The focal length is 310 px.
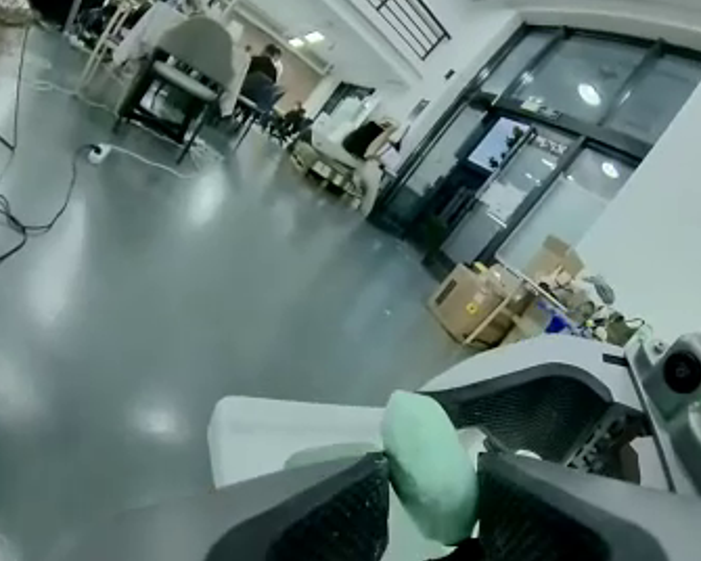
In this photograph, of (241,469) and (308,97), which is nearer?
(241,469)

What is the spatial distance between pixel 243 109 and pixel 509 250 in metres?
3.762

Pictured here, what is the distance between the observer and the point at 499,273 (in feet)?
8.246

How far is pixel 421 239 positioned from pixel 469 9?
4835mm

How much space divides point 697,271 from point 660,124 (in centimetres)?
191.2

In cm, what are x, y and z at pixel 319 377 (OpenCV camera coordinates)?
(-12.1, 35.1, 114.3)

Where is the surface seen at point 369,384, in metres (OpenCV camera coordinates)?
(0.068, 0.427, 1.275)

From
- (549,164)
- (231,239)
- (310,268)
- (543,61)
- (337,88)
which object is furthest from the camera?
(337,88)

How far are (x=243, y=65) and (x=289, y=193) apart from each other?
52.87 inches

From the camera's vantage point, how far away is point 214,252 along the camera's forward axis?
4.633 ft

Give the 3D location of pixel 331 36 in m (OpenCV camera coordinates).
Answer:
(-0.585, -4.809, 5.600)

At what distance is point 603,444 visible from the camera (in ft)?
0.386

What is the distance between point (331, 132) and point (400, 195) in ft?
8.909

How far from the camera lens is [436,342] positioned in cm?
208.2

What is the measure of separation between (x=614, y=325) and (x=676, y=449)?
1953 mm

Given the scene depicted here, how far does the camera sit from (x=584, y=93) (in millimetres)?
3031

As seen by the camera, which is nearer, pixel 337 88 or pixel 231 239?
pixel 231 239

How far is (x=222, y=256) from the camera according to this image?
1.431 metres

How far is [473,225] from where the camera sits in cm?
371.8

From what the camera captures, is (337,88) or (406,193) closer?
(406,193)

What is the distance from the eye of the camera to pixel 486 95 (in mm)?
4089

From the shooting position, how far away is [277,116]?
7238mm

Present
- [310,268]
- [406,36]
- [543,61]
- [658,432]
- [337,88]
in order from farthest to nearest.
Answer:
1. [337,88]
2. [406,36]
3. [543,61]
4. [310,268]
5. [658,432]
